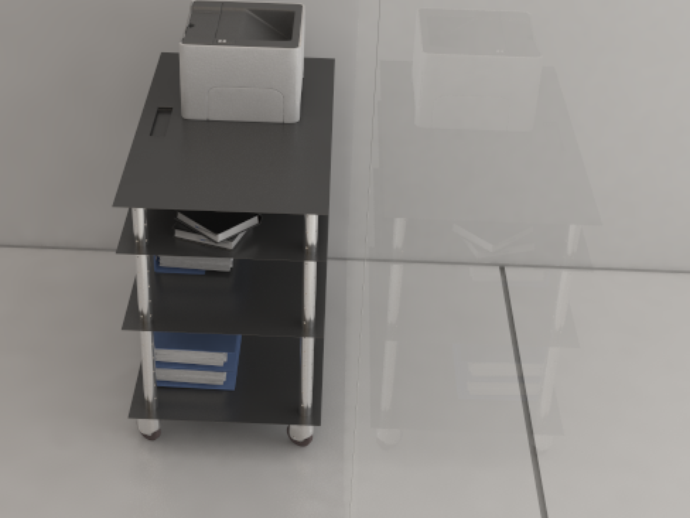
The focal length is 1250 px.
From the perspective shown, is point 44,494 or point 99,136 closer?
point 44,494

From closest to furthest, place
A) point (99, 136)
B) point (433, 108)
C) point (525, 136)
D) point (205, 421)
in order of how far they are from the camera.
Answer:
point (525, 136) < point (433, 108) < point (205, 421) < point (99, 136)

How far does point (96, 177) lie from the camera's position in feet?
14.7

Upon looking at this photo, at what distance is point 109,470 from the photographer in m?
3.66

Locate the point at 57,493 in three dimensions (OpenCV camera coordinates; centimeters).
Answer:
(-83, 67, 357)

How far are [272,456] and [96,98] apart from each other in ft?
4.68

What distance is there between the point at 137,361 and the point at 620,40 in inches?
152

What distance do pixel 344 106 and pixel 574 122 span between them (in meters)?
3.98

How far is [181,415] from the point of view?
12.1 feet

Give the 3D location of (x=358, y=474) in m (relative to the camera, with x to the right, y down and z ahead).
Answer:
(0.02, 0.40, 2.30)

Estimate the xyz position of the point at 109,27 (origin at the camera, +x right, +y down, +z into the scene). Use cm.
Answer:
(-78, -77, 417)

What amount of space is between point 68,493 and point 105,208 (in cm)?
130

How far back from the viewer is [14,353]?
13.5 feet

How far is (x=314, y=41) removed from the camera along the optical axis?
13.8 feet

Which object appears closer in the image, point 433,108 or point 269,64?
point 433,108

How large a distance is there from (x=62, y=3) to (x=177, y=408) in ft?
4.66

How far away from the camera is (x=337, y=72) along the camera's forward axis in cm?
425

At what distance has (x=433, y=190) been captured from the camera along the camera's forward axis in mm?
878

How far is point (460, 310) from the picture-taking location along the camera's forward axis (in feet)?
2.20

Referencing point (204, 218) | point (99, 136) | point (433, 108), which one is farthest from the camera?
point (99, 136)

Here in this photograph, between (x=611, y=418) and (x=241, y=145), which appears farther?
(x=241, y=145)

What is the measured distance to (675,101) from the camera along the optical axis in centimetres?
27

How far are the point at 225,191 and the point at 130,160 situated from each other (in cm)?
32
